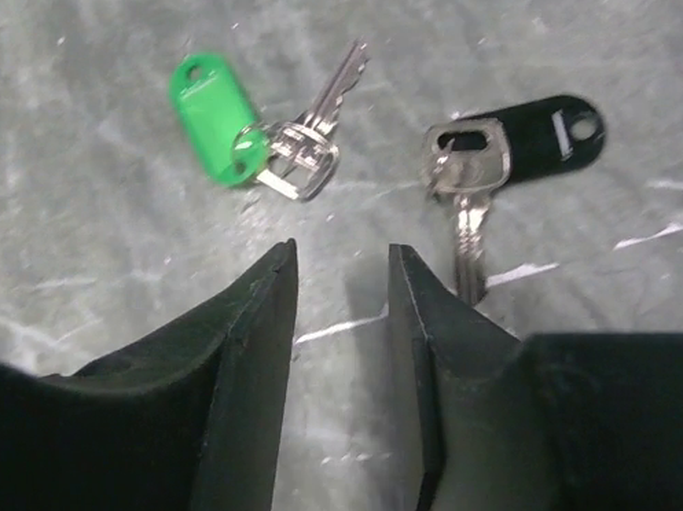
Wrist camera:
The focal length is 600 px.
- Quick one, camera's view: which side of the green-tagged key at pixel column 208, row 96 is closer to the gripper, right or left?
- Right.
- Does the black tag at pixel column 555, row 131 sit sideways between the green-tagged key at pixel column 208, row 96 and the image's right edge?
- Yes.
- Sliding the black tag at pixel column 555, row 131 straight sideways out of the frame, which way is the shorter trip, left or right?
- Right.
